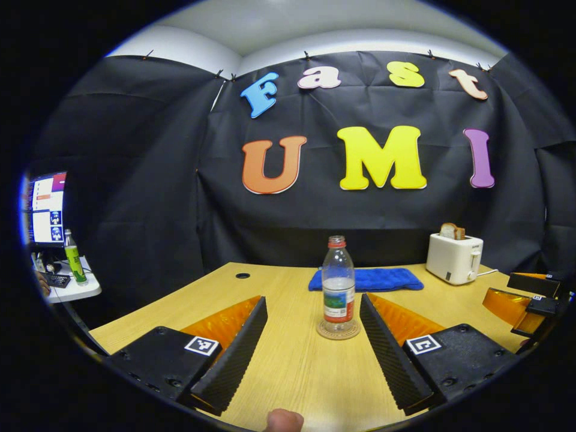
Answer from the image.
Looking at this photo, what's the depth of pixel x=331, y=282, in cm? Around 29.8 cm.
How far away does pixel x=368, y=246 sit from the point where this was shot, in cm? Around 64.8 cm.
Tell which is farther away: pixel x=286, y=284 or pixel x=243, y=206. Pixel x=243, y=206.
